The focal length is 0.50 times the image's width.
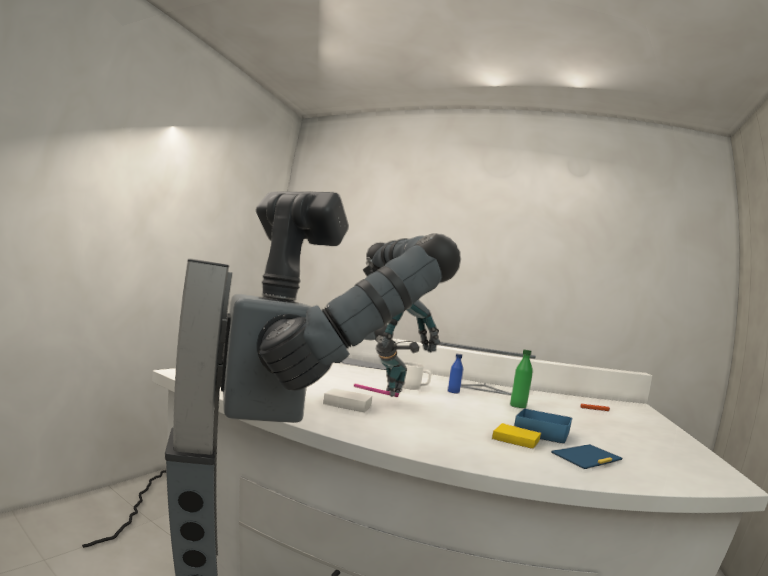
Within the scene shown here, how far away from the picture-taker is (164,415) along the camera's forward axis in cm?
191.9

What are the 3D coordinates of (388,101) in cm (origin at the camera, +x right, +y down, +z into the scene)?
(3.1, -128.1, 245.3)

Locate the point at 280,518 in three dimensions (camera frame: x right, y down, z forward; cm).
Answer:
(-29.2, 65.1, 93.5)

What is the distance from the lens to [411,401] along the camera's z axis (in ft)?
4.265

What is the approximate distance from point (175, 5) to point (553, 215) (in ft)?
8.031

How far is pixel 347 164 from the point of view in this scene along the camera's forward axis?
2672 millimetres

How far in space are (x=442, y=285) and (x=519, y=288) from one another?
47.2cm

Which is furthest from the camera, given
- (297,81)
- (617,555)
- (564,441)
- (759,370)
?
(297,81)

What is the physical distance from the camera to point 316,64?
2057 millimetres

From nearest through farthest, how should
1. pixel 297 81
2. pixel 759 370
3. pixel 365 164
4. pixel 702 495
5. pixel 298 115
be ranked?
1. pixel 702 495
2. pixel 759 370
3. pixel 297 81
4. pixel 365 164
5. pixel 298 115

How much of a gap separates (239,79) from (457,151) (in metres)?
1.510

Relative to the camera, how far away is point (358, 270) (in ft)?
8.433

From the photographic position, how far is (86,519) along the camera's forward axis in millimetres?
1177

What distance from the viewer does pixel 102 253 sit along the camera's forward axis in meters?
1.494

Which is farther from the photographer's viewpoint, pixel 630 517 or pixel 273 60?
pixel 273 60

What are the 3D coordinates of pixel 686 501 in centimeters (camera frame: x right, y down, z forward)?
(63.8, 45.0, 55.2)

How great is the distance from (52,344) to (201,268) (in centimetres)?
134.9

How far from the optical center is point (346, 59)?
198.3 cm

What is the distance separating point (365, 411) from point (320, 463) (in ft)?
0.786

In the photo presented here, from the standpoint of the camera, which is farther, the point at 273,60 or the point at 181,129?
the point at 273,60

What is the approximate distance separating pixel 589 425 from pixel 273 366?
3.630 feet

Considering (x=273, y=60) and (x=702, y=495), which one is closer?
(x=702, y=495)

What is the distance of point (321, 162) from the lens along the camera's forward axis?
2.753 m
